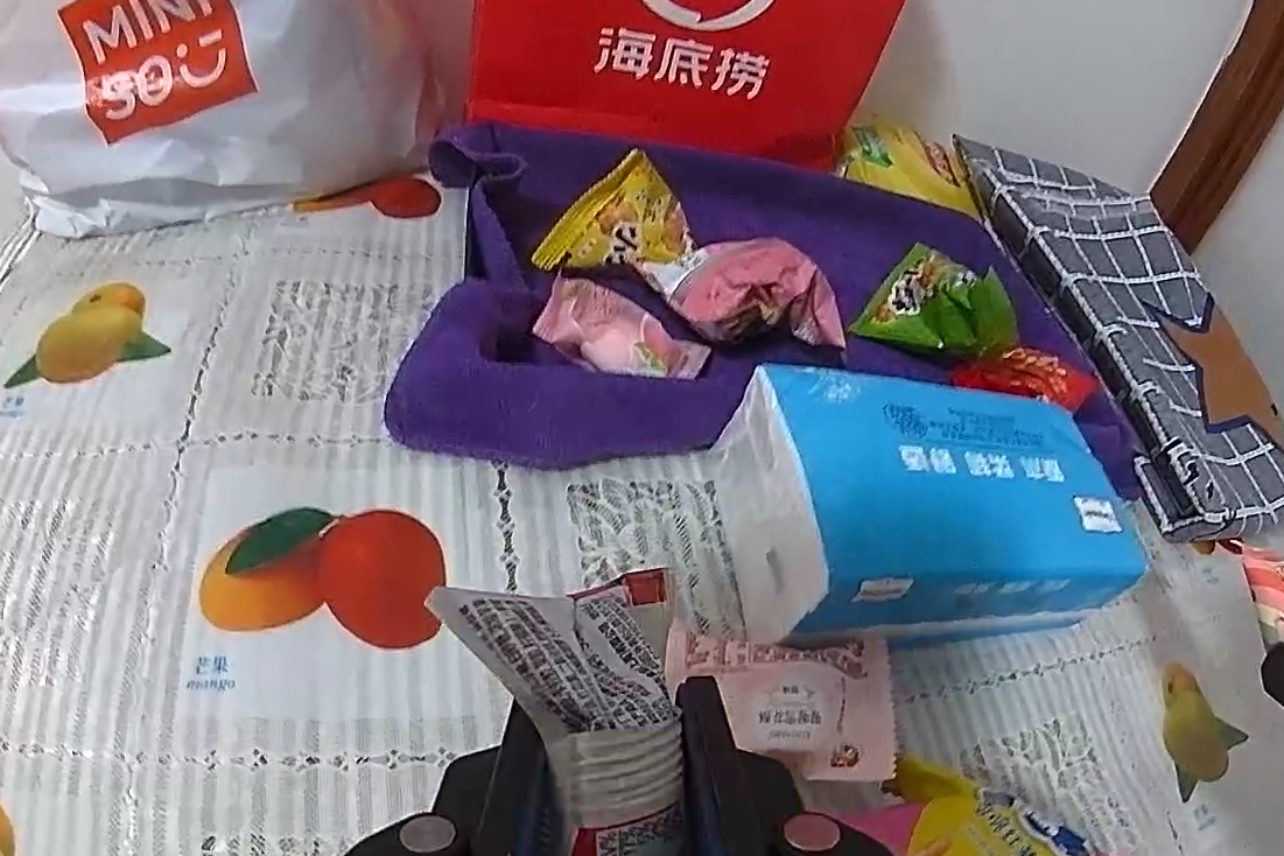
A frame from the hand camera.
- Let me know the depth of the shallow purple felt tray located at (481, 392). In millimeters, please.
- It's 237 mm away.
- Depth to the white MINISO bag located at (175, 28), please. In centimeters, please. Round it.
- Estimated at 22 cm.
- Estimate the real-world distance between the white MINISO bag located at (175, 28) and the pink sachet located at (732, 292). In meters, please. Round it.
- It's about 0.29 m.
